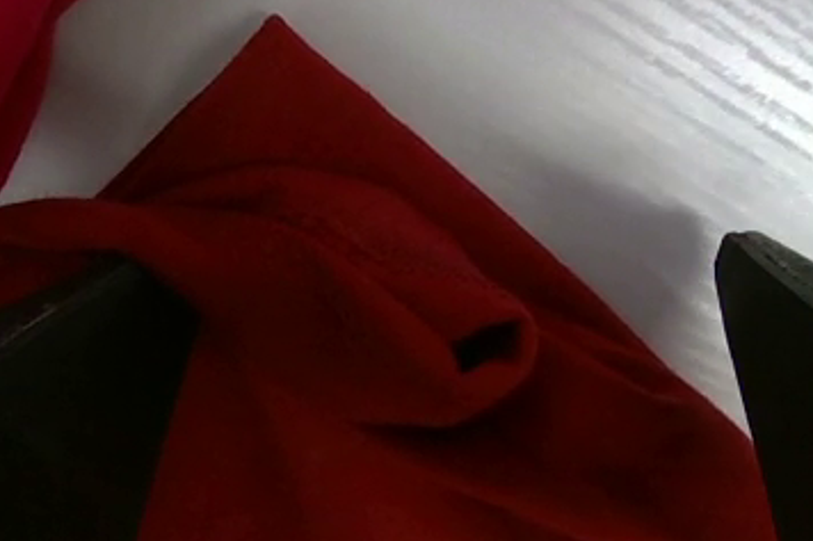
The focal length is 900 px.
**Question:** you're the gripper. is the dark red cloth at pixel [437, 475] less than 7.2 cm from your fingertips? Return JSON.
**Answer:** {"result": true}

